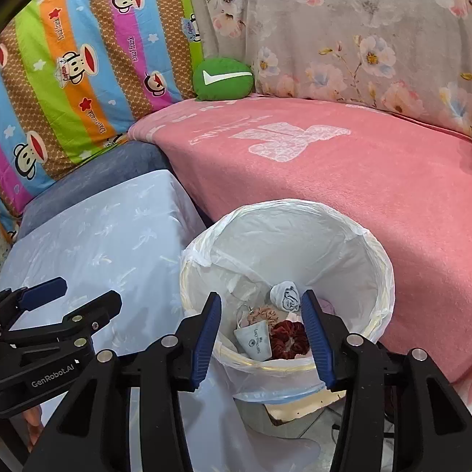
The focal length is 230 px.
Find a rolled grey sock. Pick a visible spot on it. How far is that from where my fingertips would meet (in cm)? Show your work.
Where the fingertips would meet: at (263, 306), depth ≈ 12.9 cm
Rolled grey sock: at (285, 296), depth ≈ 40.7 cm
Forward = object depth − fingertip depth = 40.7 − 12.9 = 27.8 cm
Right of the fingertips ≈ 4.4 cm
Down from the fingertips ≈ 5.9 cm
Straight-line distance = √(forward² + right² + down²) = √(27.8² + 4.4² + 5.9²) = 28.8 cm
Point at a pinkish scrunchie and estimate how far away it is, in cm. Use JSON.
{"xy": [261, 314], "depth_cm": 40.7}
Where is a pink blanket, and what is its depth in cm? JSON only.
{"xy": [350, 174], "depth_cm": 34.6}
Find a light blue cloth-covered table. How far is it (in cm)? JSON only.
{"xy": [89, 254], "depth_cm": 32.4}
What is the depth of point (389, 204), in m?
0.282
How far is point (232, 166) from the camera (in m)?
0.432
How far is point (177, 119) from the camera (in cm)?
79.3
